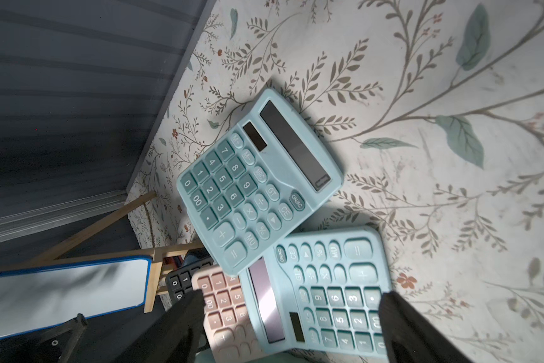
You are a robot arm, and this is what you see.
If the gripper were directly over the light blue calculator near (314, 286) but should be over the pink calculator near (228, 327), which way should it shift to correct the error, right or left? left
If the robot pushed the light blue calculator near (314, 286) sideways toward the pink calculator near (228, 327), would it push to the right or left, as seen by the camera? left
